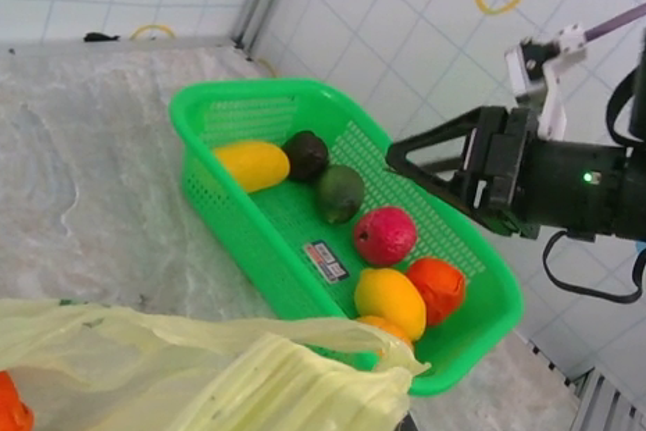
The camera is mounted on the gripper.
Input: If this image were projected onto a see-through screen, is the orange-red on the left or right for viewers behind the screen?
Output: left
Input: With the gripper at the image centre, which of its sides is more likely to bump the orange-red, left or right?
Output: right
